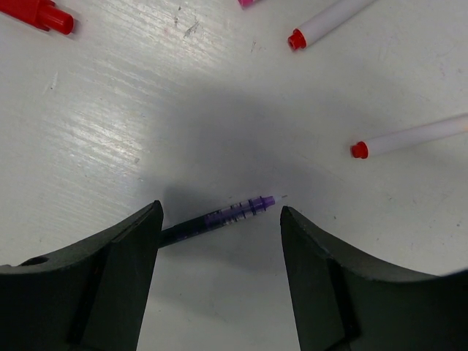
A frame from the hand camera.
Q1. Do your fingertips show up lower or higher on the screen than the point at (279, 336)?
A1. higher

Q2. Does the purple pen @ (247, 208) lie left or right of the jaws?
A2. right

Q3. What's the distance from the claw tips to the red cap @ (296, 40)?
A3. approximately 9.0 centimetres

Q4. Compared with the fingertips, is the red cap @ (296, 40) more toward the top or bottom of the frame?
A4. top

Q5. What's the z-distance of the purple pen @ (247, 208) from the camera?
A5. approximately 15.9 centimetres

